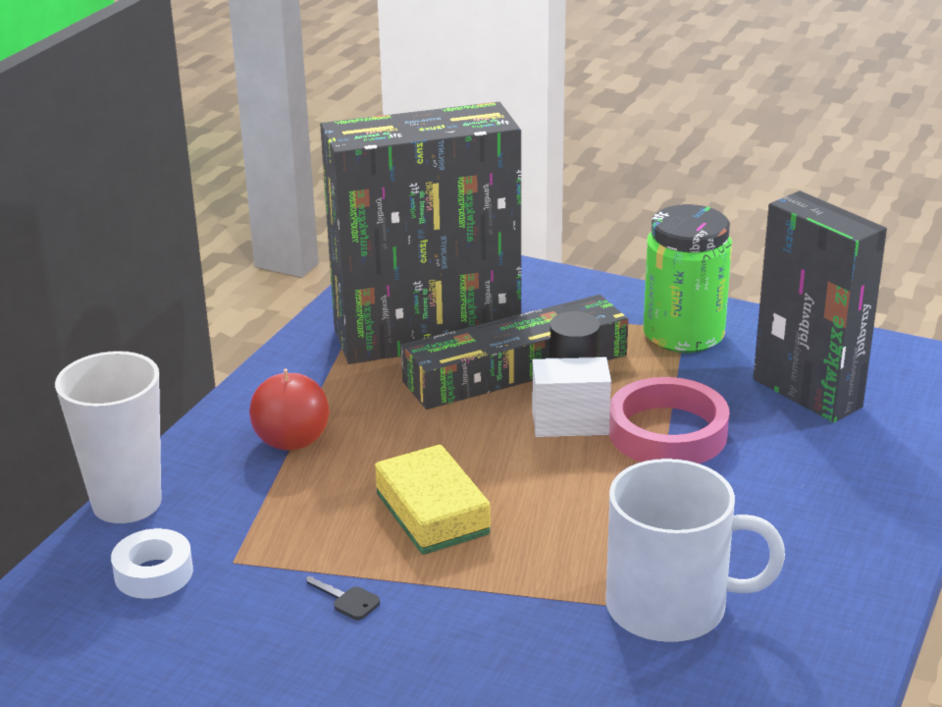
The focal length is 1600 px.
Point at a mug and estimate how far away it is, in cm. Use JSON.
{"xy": [676, 565], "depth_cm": 106.0}
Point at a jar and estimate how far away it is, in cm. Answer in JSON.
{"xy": [687, 278], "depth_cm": 137.3}
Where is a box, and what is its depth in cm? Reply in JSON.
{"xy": [421, 224], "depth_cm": 135.8}
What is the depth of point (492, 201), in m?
1.365
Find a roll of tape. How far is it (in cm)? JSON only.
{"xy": [670, 398], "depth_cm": 133.8}
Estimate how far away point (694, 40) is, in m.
4.511
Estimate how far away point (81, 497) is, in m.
1.678
